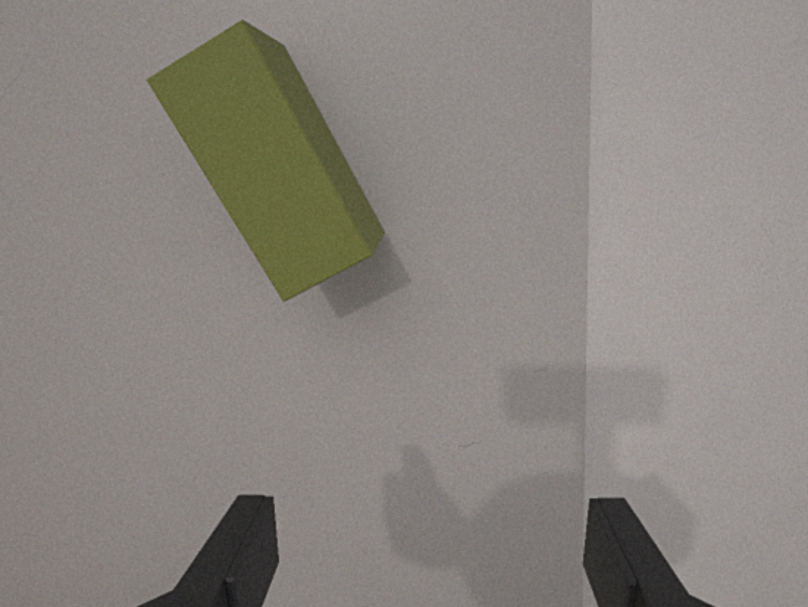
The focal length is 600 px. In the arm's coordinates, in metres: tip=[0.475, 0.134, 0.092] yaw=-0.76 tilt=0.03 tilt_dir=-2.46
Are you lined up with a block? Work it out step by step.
Block: at (269, 157)
Going straight down, the gripper lands at: (433, 337)
Offset right in the picture ~ -0.054 m
Offset up in the picture ~ 0.081 m
Picture right, in the arm's axes = (cos(yaw), sin(yaw)) = (cos(-0.76), sin(-0.76)) = (0.725, -0.689)
Picture up, in the arm's axes = (-sin(yaw), cos(yaw)) = (0.689, 0.725)
Move = offset right * picture right + offset up * picture up = -0.054 * (0.725, -0.689) + 0.081 * (0.689, 0.725) = (0.017, 0.096) m
Target = tip + move = (0.475, 0.134) + (0.017, 0.096) = (0.492, 0.230) m
Length of the move = sqrt(0.017**2 + 0.096**2) = 0.097 m
Lined up (within 0.02 m)? 0.097 >= 0.02, so no
